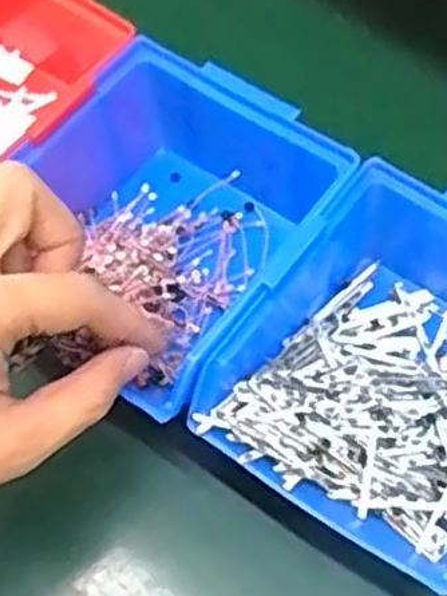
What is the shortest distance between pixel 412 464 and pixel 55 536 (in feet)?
0.498

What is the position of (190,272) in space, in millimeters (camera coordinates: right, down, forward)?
(-15, -11, 409)

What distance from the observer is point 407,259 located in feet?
1.357

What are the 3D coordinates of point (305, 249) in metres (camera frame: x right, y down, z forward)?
(0.033, -0.018, 0.348)

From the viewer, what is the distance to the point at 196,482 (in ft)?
1.213

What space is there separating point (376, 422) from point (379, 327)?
2.28 inches

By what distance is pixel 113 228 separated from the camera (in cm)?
39.6

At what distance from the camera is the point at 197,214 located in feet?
1.394

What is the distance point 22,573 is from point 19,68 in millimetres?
272

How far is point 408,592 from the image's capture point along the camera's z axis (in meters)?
0.346

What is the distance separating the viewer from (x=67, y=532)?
0.363 meters

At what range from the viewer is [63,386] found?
0.316 m

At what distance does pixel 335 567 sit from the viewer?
0.355 metres

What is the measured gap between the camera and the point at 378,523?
0.338 meters

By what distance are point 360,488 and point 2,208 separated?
0.561 ft

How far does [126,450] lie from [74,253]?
9.2 cm

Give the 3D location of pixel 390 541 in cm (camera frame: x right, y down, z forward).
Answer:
(6.5, 9.6, 33.2)
